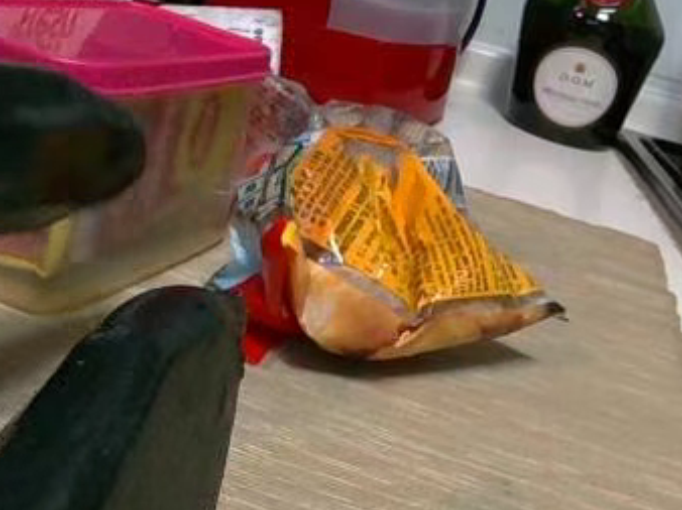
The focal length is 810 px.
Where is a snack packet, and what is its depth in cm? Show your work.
Pixel: (364, 257)
Opposite edges: (283, 141), (428, 352)
Apparent size = √((428 − 283)² + (352 − 141)²) = 256 px
True size ≈ 6.8 cm
Distance from the camera = focal length × true size / apparent size = 810 × 6.8 / 256 = 21.5 cm
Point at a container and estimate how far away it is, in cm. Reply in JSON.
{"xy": [184, 75], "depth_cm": 20.6}
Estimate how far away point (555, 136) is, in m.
0.565
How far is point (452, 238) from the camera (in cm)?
21.7
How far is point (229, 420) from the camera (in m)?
0.095
